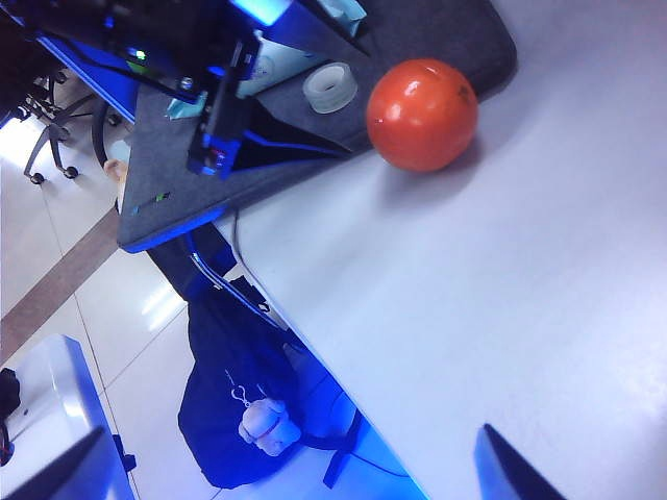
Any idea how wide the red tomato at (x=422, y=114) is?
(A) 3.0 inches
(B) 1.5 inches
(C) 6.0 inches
A
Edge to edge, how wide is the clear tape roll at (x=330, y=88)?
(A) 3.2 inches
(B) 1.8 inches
B
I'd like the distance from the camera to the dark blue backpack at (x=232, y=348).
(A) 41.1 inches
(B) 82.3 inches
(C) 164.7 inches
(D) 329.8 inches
A
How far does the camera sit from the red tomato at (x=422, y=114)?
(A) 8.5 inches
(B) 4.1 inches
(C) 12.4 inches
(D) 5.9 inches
C
